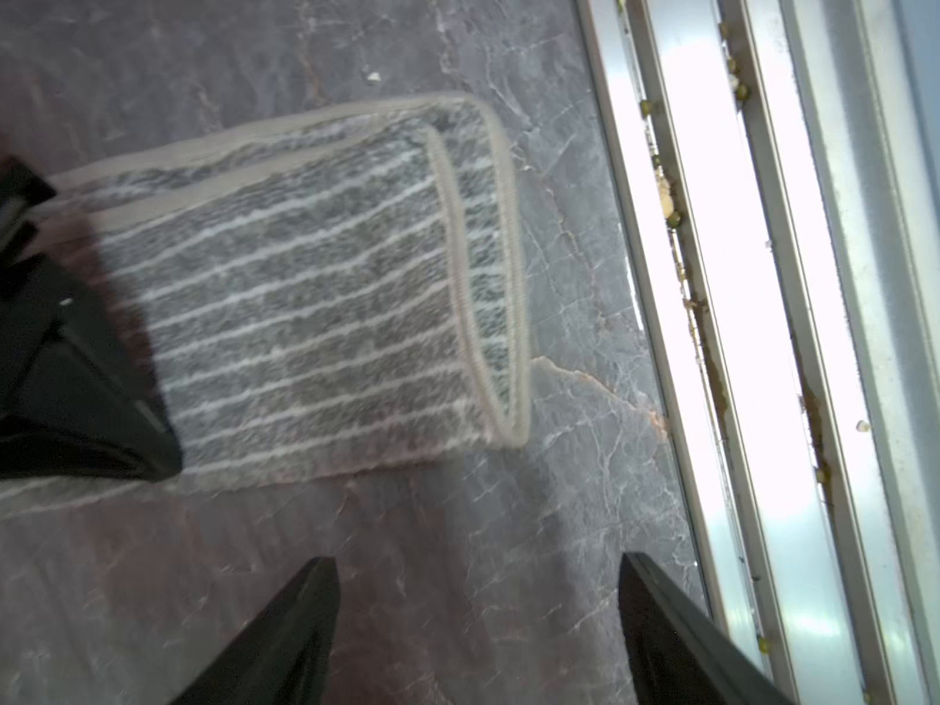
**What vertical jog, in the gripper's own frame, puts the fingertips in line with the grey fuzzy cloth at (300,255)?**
Up 4.7 centimetres.

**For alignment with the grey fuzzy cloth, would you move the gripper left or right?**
Left.

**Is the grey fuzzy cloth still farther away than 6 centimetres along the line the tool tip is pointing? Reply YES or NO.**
YES.

